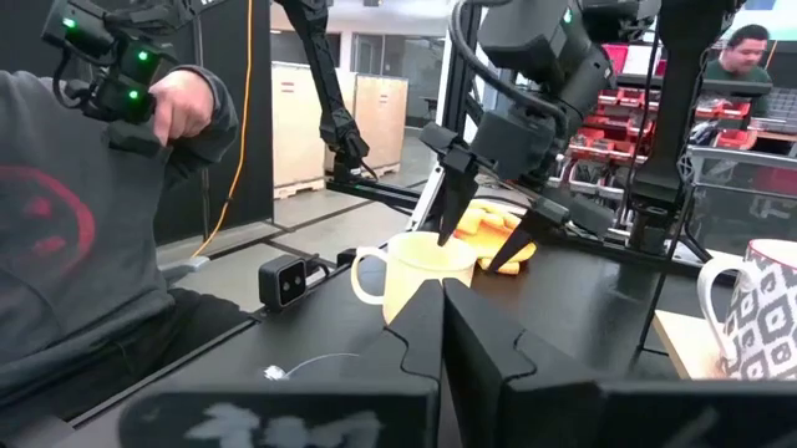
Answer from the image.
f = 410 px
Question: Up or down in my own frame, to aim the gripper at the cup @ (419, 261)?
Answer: down

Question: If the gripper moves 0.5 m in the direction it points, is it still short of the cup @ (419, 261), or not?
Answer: nope

